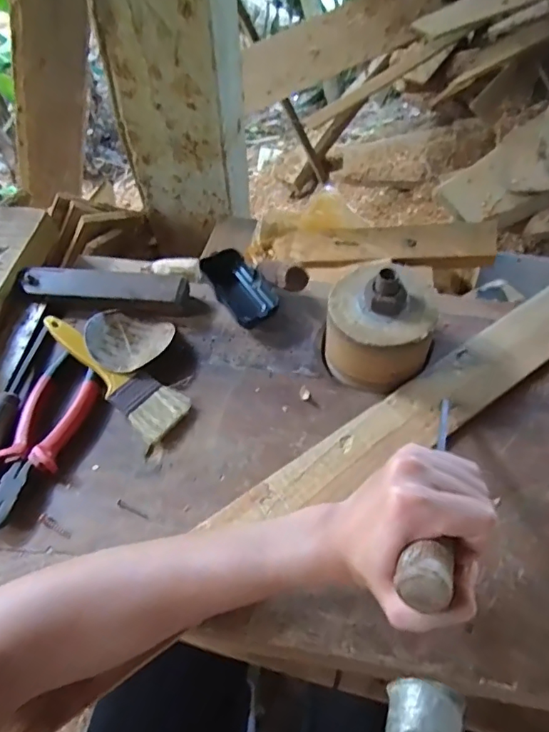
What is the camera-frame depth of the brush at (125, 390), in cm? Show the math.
Opposite edges: (48, 316), (160, 440)
Actual size across the line of sight: about 16.7 cm
Size in pixels = sqrt((160 - 48)^2 + (440 - 316)^2) = 167 px
Focal length: about 500 px
Depth = focal length * actual size / size in pixels = 500 * 16.7 / 167 = 50.0 cm
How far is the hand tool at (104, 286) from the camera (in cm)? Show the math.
Opposite edges: (19, 280), (189, 289)
Actual size across the line of sight: about 18.7 cm
Size in pixels = sqrt((189 - 19)^2 + (289 - 280)^2) = 170 px
Depth = focal length * actual size / size in pixels = 500 * 18.7 / 170 = 55.0 cm
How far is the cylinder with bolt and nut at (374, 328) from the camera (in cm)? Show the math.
Opposite edges: (379, 263), (379, 393)
Actual size across the line of sight: about 12.4 cm
Size in pixels = 393 - 263 = 130 px
Depth = focal length * actual size / size in pixels = 500 * 12.4 / 130 = 47.7 cm
